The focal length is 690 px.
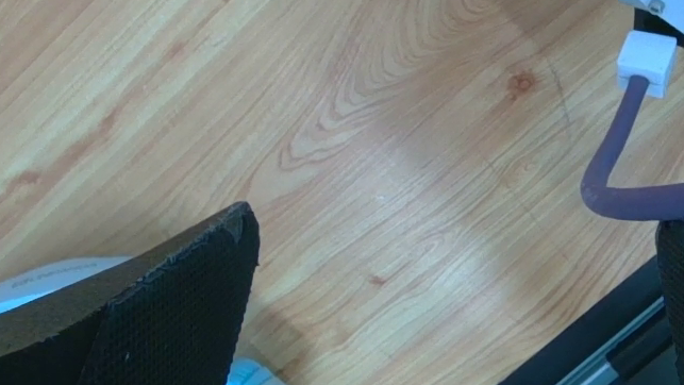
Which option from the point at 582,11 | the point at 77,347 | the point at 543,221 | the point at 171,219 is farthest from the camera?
the point at 171,219

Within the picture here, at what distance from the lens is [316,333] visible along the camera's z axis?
39.7 centimetres

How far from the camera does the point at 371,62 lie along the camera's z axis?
0.357 m

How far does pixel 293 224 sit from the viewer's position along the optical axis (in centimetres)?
38.5

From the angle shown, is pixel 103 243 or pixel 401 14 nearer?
pixel 401 14

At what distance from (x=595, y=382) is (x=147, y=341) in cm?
32.4

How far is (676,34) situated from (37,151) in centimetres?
33.3

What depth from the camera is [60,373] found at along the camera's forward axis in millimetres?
84

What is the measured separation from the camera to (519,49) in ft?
1.115

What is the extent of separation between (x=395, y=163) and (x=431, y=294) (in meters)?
0.075

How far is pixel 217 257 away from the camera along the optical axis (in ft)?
0.431

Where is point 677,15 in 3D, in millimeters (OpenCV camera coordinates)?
(116, -61, 220)

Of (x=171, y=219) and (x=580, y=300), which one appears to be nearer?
(x=580, y=300)

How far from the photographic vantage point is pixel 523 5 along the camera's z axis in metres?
0.334

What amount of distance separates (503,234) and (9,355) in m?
0.309

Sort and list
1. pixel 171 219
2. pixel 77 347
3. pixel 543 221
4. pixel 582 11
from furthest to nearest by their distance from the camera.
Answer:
pixel 171 219, pixel 543 221, pixel 582 11, pixel 77 347

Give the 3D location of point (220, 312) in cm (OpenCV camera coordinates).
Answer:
(-2.1, 2.1, 13.3)

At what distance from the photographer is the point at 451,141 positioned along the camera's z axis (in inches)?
14.08

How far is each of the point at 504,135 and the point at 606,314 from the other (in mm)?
114

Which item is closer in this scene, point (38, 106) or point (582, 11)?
point (582, 11)

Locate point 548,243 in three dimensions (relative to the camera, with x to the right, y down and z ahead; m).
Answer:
(0.110, 0.027, 0.359)

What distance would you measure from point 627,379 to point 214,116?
10.34 inches

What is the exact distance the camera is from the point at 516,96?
1.133 feet
